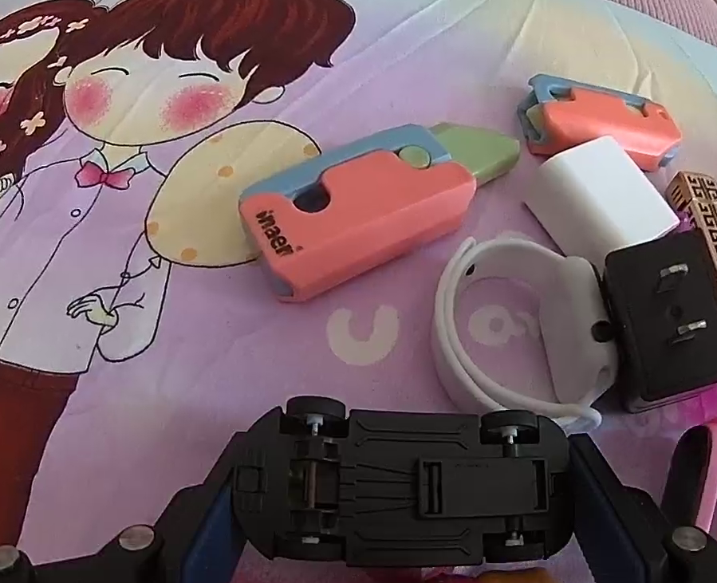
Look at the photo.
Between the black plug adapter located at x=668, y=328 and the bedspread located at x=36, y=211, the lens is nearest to the black plug adapter.
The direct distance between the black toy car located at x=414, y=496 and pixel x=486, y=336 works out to 6 cm.
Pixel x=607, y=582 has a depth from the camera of 7 cm.
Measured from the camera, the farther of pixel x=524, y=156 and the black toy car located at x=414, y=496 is pixel x=524, y=156.
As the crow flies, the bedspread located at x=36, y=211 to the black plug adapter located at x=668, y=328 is 21 cm.
